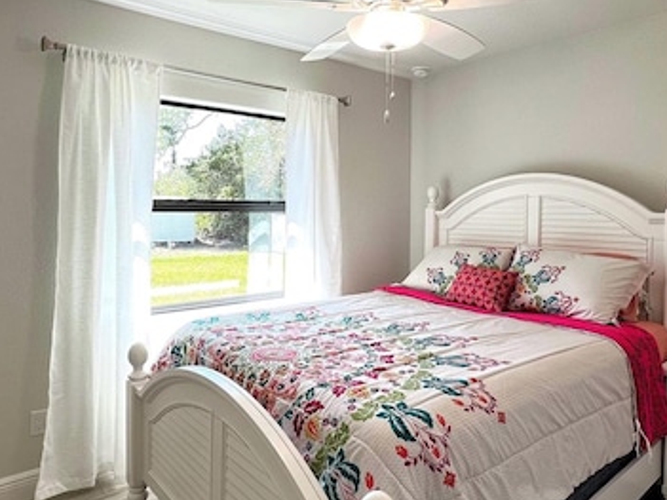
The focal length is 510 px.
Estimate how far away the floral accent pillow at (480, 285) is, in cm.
272.3
